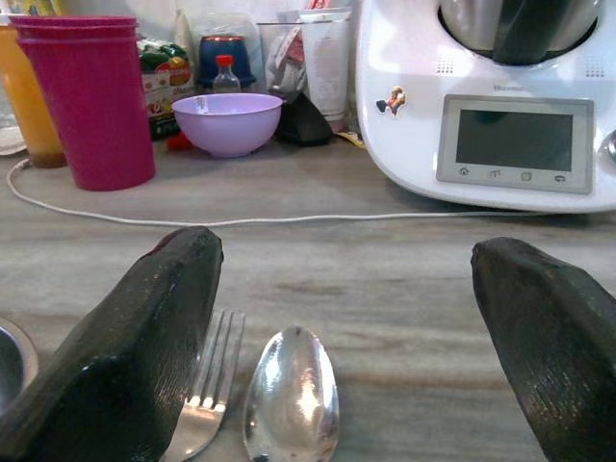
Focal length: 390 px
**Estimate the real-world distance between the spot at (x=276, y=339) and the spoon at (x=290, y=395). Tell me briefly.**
Somewhere around 32 mm.

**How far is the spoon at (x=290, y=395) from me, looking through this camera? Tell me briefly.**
167 mm or so.

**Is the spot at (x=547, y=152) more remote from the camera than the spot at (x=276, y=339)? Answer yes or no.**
Yes

